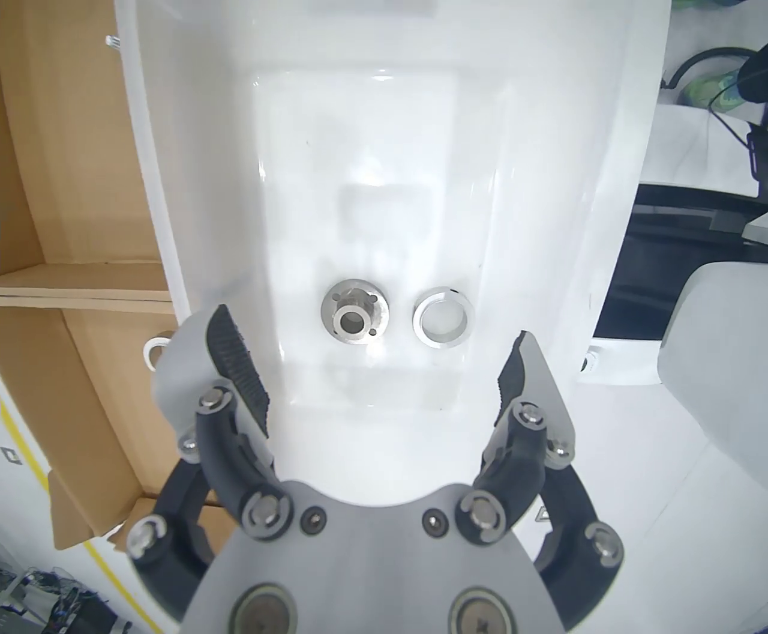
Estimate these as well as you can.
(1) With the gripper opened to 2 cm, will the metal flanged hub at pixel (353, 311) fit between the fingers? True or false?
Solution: false
